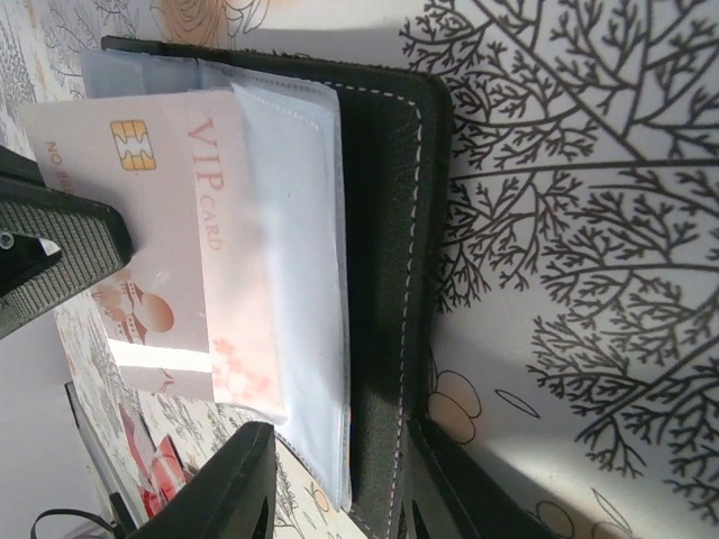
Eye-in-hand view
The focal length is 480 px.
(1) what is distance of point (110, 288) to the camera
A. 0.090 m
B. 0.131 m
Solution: B. 0.131 m
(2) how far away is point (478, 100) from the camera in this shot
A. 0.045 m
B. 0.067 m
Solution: B. 0.067 m
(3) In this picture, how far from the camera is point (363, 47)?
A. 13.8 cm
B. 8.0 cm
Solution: B. 8.0 cm
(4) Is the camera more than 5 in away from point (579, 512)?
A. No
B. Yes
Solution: A. No
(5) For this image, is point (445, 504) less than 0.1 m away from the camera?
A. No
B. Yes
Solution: B. Yes
